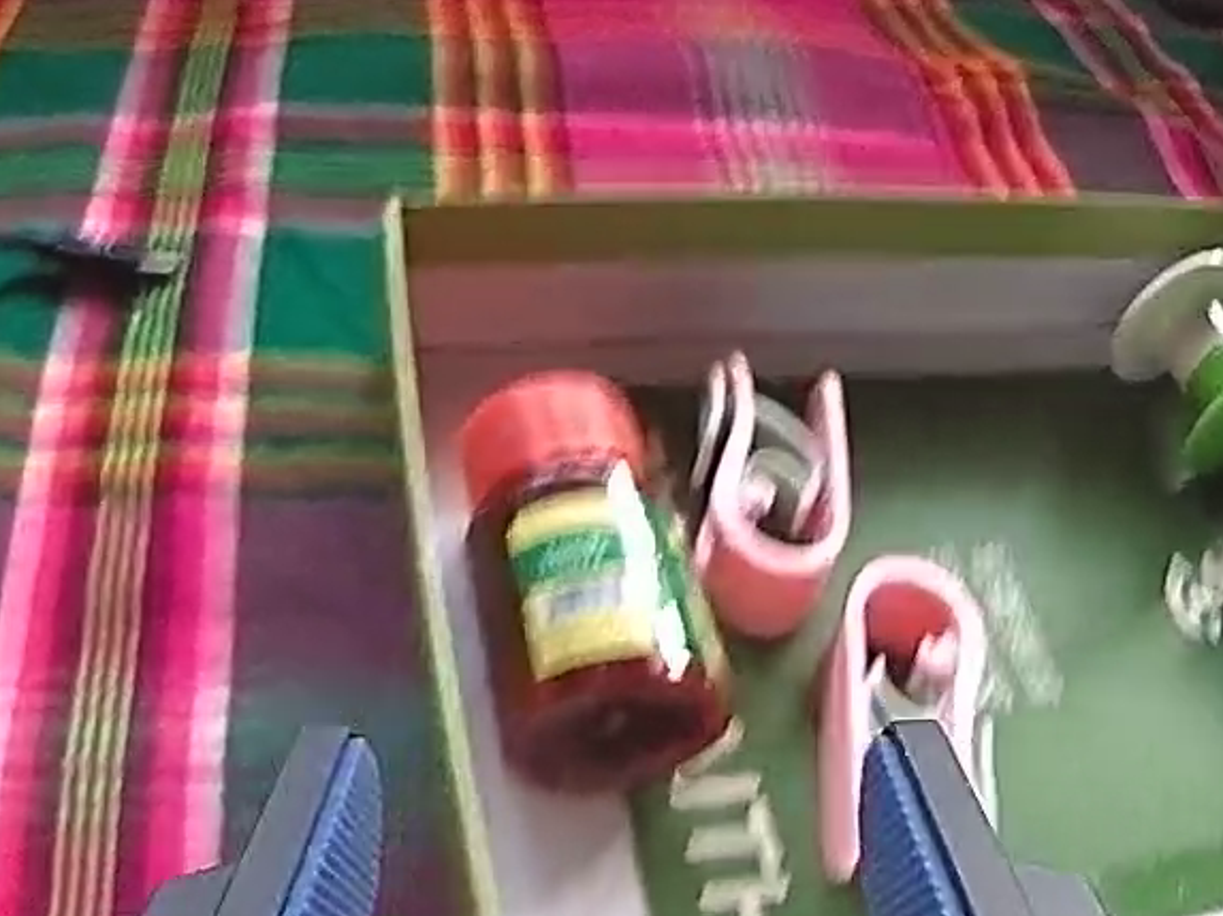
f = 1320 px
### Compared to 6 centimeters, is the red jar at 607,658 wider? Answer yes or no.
no

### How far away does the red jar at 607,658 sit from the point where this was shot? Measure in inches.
The camera is 6.5 inches from the red jar at 607,658.

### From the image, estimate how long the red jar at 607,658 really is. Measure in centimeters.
It measures roughly 6.2 centimeters.

